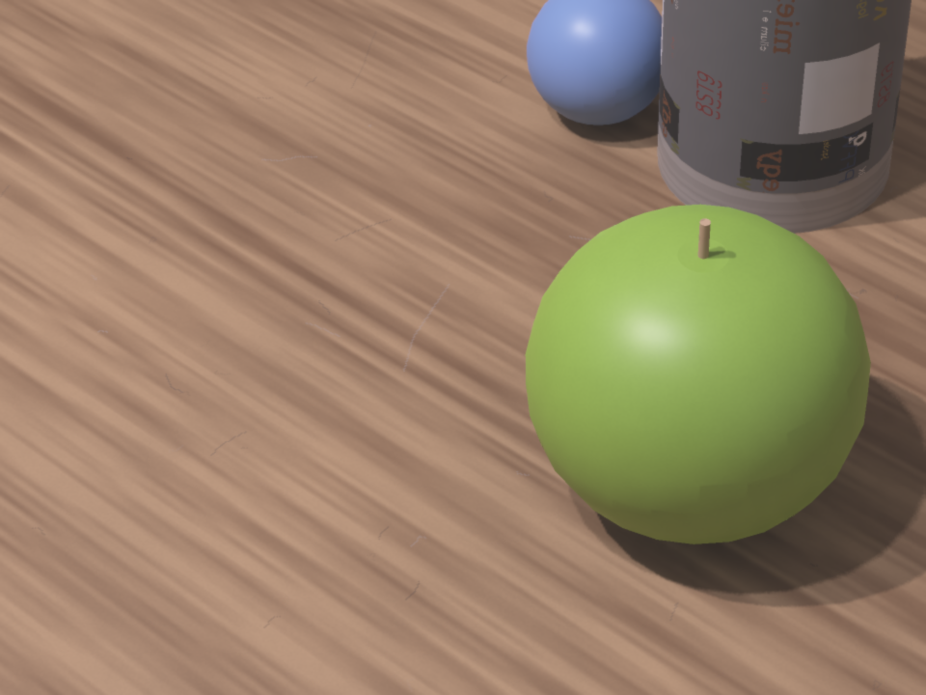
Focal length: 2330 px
Q1. How far does the ball @ (596, 58) lie from the point of view of this shot? In centimetres, please. A rough figure will do.
A1. 67 cm

Q2. how far away is point (714, 125) from the camera in this shot
In centimetres, please. A rough figure will do.
A2. 64 cm

Q3. What's the difference between how far point (705, 148) is and how far point (700, 261) is from the camera? In centimetres, please. A rough figure will do.
A3. 11 cm

Q4. Point (92, 385) from point (813, 635), distance? In centimetres, please. A rough figure will do.
A4. 20 cm

Q5. What's the range from the camera to point (813, 635)? In centimetres, please. A rough figure will do.
A5. 56 cm

Q6. How far from the camera would you say point (92, 385) is? In centimetres, please. A rough figure will do.
A6. 63 cm

Q7. Distance of point (612, 519) from the lens? In centimetres, please. A rough figure will do.
A7. 56 cm

